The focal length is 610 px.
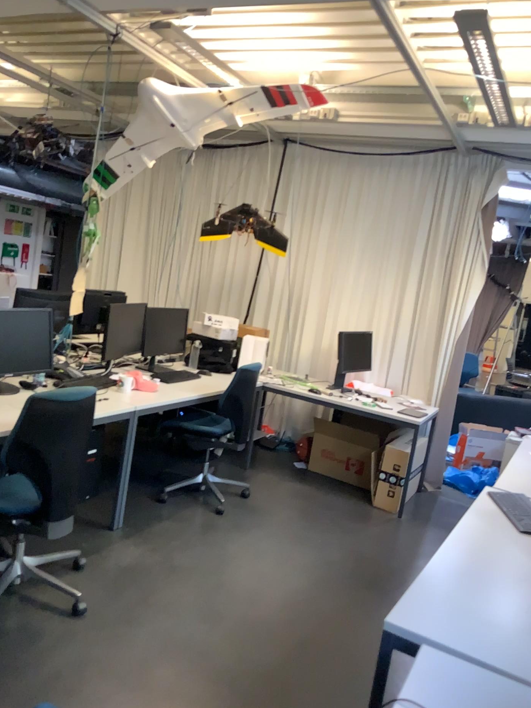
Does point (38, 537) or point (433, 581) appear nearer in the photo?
point (433, 581)

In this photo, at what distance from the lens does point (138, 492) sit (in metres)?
4.11

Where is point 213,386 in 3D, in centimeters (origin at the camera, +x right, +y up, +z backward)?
(-37, -23, -425)

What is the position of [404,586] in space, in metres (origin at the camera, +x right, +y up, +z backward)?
(0.76, -1.27, -3.29)

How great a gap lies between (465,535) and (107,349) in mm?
2536

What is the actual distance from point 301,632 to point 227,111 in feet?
10.7

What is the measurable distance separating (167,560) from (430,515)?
7.31ft

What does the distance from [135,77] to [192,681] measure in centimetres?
340

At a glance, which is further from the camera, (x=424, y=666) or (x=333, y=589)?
(x=333, y=589)

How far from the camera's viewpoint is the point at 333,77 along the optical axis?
4.58m

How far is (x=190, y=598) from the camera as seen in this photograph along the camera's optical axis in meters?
2.87

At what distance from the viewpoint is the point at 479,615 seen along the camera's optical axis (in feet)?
5.52

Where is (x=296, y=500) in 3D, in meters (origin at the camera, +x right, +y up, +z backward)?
(0.22, -1.07, -4.43)

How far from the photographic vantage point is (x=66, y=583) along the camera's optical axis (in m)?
2.80

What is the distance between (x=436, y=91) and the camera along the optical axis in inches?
168

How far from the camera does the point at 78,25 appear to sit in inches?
139

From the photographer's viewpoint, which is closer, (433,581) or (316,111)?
(433,581)

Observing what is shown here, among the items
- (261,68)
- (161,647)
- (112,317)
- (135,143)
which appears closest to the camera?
(161,647)

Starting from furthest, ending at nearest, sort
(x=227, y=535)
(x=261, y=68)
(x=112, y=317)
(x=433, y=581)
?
(x=261, y=68)
(x=112, y=317)
(x=227, y=535)
(x=433, y=581)

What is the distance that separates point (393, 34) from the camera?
368cm

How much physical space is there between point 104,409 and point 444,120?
10.4ft

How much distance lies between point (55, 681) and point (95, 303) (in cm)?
228

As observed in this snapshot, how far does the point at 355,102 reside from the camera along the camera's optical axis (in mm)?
4674
